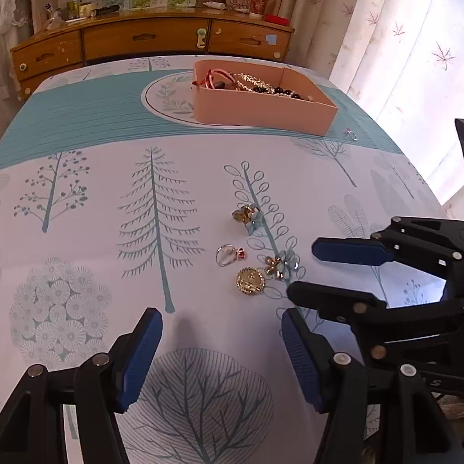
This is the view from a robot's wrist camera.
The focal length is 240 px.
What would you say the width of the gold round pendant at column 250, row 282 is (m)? It measures about 0.020 meters.
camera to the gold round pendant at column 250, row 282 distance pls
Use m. The depth is 0.158 meters.
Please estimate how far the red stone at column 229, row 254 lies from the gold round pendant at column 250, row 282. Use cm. That's roughly 2.5 centimeters.
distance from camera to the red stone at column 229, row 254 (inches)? The depth is 6.7 inches.
